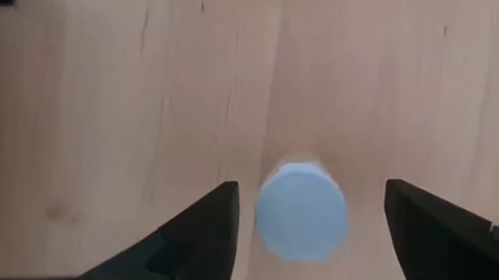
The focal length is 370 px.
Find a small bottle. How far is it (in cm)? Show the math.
Location: (301, 210)
Endpoints: (255, 208), (346, 208)
Span in the image = 346 − 255 = 91 px
Real span ≈ 2.5 cm
Depth = focal length × real span ÷ span in the image = 370 × 2.5 ÷ 91 = 10.2 cm
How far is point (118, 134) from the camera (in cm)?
16.6
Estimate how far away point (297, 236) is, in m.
0.100
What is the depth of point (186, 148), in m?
0.165
